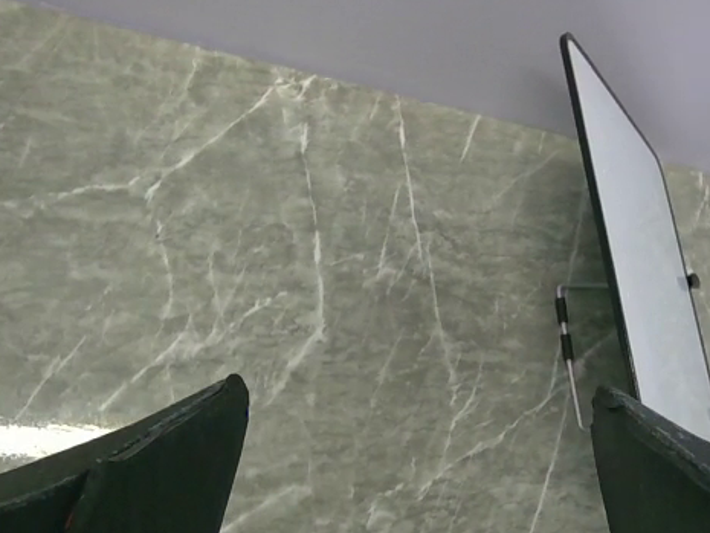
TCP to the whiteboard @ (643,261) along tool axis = 27 centimetres
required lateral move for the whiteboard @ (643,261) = Right
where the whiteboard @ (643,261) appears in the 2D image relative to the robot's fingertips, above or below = Above
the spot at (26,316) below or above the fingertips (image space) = Above
